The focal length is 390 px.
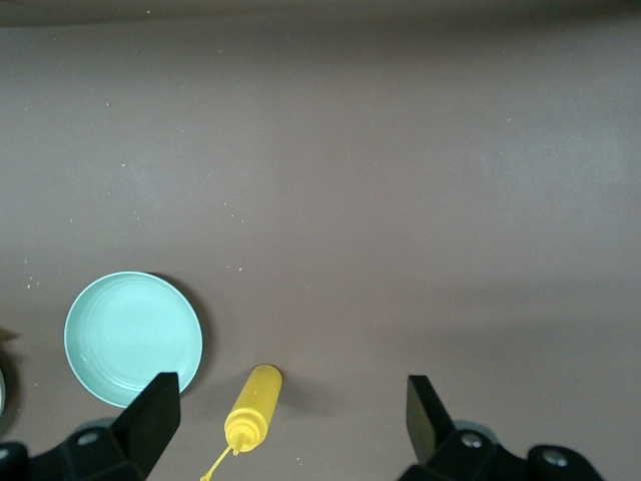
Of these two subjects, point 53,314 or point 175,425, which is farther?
point 53,314

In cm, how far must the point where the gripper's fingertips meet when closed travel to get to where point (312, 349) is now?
40.7

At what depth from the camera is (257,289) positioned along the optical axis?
557mm

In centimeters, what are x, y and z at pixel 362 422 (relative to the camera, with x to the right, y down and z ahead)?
(5.7, 26.4, 56.5)

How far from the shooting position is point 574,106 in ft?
1.72

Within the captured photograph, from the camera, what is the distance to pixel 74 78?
0.55m

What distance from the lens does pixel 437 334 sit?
0.55 metres

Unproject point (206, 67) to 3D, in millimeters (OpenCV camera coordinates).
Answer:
(-162, -244, 538)

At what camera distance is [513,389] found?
0.55 metres

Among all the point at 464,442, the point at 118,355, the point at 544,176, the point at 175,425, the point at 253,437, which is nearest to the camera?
the point at 464,442

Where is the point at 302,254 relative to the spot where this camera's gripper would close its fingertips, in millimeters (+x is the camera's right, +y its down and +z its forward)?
(-18, -43, 387)

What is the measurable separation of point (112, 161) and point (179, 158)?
0.324 feet

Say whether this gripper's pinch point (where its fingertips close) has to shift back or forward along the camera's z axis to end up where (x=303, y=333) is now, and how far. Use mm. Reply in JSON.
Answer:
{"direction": "forward", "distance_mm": 395}

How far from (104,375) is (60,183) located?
287 mm

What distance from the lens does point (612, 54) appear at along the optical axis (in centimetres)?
51.8

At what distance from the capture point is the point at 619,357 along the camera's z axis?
543 mm

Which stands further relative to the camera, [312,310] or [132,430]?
[312,310]

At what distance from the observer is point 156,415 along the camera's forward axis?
12.8 centimetres

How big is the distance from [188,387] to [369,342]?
0.903ft

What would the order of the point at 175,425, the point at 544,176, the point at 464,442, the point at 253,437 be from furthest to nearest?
the point at 544,176
the point at 253,437
the point at 175,425
the point at 464,442

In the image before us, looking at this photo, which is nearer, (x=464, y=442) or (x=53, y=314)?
(x=464, y=442)

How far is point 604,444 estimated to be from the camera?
0.55 m

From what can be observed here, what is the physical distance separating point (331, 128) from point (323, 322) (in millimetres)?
273

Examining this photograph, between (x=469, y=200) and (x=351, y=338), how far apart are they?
255 millimetres

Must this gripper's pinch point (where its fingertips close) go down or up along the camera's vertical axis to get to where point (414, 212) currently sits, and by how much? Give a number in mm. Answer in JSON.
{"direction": "up", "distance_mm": 101}

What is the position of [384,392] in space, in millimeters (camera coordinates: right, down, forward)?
(88, 217, 560)

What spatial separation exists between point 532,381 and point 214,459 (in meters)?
0.48
